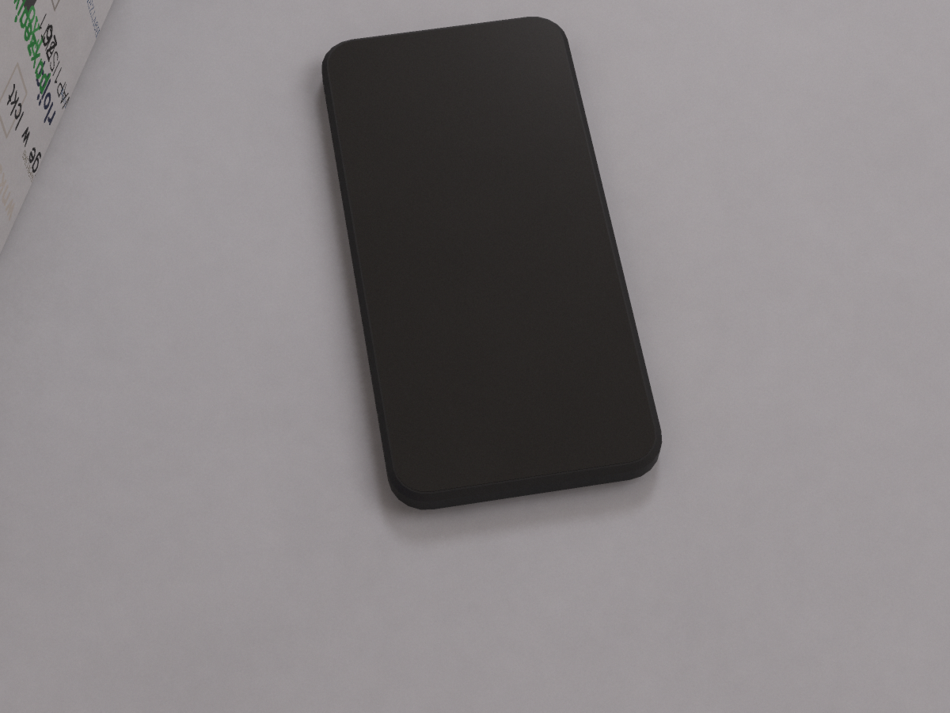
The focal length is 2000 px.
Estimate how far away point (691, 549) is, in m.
0.511
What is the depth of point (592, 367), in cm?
52.6
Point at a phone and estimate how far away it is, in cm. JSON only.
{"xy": [486, 265], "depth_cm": 54.1}
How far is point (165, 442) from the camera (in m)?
0.524
